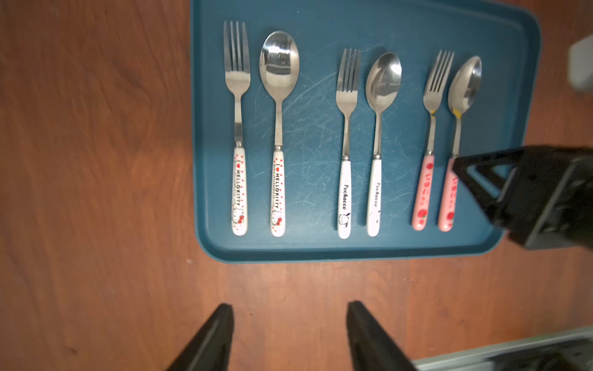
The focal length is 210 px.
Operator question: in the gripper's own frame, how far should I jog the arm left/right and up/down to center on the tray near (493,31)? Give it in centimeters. 22.3 centimeters to the right; 12.9 centimeters up
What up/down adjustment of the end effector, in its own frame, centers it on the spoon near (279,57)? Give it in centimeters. 10.1 centimeters up
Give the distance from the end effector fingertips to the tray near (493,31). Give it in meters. approximately 0.338 meters
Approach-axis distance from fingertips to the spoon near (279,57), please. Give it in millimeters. approximately 148 millimeters
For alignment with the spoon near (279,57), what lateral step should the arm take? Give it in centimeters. 1.3 centimeters to the left
